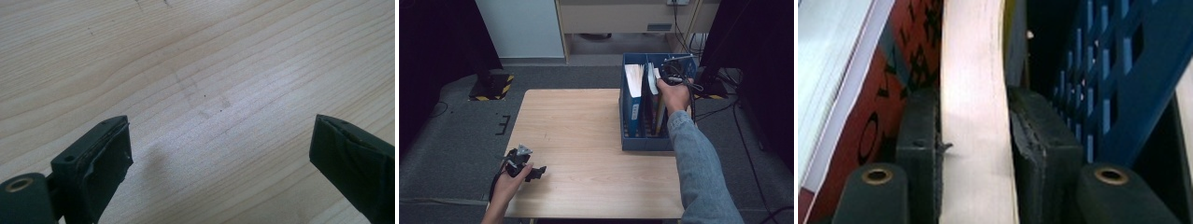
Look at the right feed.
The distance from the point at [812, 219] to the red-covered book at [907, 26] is 2 inches.
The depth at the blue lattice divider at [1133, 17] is 4 inches.
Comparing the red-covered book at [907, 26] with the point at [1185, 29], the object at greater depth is the red-covered book at [907, 26].
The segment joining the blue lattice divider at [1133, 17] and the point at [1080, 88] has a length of 2 inches.
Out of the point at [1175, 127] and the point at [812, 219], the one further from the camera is the point at [1175, 127].
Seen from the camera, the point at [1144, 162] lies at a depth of 5 inches.
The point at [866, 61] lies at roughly 3 inches from the camera.
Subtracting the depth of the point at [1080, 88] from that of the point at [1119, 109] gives -2 inches.
